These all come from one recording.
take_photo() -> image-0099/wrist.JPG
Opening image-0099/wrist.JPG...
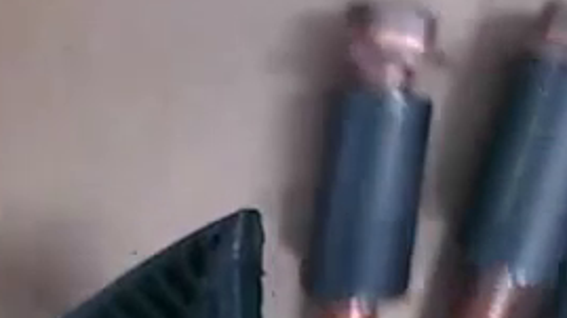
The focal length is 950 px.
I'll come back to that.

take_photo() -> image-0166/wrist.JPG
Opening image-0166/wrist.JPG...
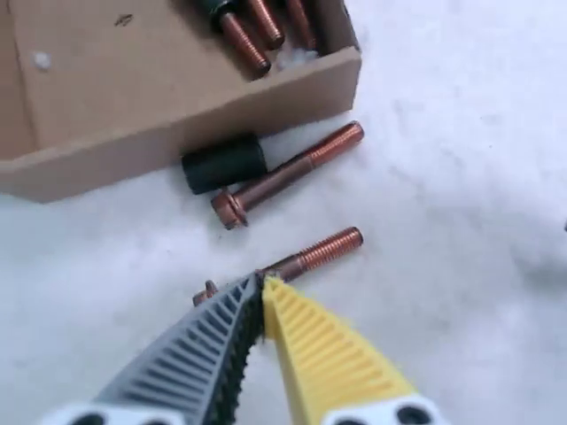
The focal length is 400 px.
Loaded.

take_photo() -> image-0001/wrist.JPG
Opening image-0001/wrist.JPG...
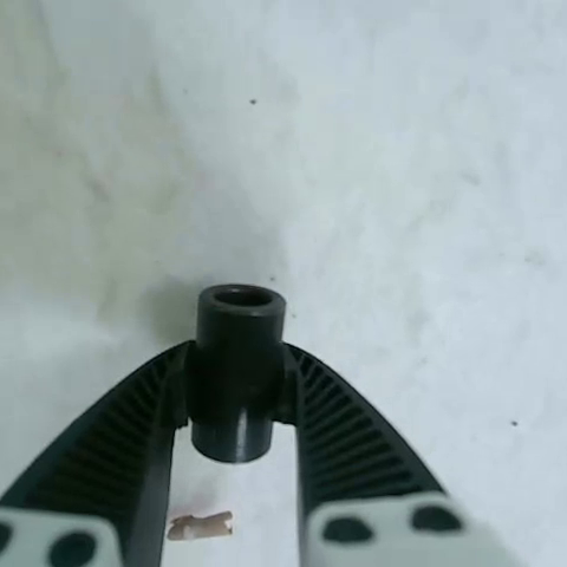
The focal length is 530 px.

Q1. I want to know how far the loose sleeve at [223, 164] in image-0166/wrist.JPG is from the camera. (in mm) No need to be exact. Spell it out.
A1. two hundred nine millimetres

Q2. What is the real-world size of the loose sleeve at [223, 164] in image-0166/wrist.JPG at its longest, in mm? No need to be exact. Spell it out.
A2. forty-two millimetres

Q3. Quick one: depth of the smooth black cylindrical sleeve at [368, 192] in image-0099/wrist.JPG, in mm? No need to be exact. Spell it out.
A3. one hundred sixty-three millimetres

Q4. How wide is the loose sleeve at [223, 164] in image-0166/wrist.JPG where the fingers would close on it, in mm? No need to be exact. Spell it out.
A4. twenty-two millimetres

